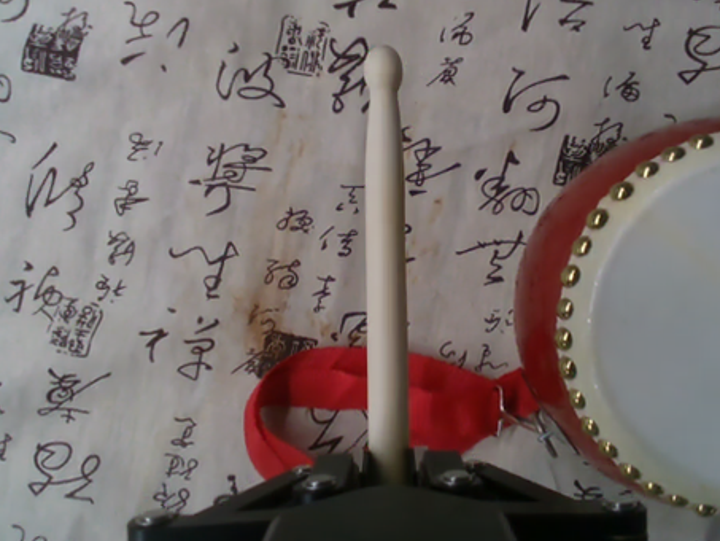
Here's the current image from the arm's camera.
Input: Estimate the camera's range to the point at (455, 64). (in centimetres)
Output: about 39.6 cm
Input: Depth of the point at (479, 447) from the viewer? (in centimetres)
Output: about 40.6 cm
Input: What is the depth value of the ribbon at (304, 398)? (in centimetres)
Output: about 41.1 cm
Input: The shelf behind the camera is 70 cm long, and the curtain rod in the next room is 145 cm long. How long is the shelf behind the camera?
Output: 70 cm
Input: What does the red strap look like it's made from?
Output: It seems to be made of woven fabric.
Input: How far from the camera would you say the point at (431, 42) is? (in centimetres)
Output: about 39.7 cm
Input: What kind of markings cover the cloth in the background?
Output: Dark East Asian-style calligraphy and seal stamps
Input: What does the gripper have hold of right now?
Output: It's holding a pale stick with a rounded tip.
